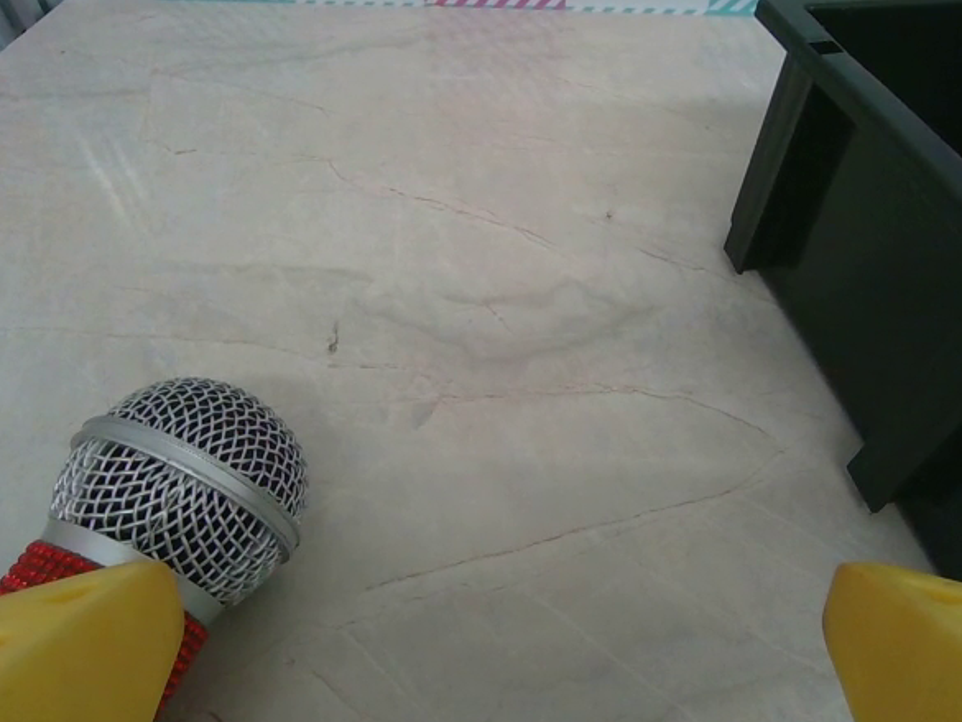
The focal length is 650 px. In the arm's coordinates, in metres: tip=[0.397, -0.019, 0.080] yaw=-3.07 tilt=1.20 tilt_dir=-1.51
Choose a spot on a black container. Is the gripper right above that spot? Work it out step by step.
Black container: at (901, 257)
Spot straight below the gripper: (496, 716)
Error right in the picture ≈ 0.099 m
Error up in the picture ≈ 0.087 m
Picture right, in the arm's axes = (cos(yaw), sin(yaw)) = (cos(-3.07), sin(-3.07)) = (-0.997, -0.072)
Picture up, in the arm's axes = (-sin(yaw), cos(yaw)) = (0.072, -0.997)
Move = error right × picture right + error up × picture up = 0.099 × (-0.997, -0.072) + 0.087 × (0.072, -0.997) = (-0.092, -0.094) m
Goal = tip + move = (0.397, -0.019) + (-0.092, -0.094) = (0.305, -0.113) m
Distance to move = √((-0.092)² + (-0.094)²) = 0.132 m
Lined up (within 0.02 m)? 0.132 ≥ 0.02, so no
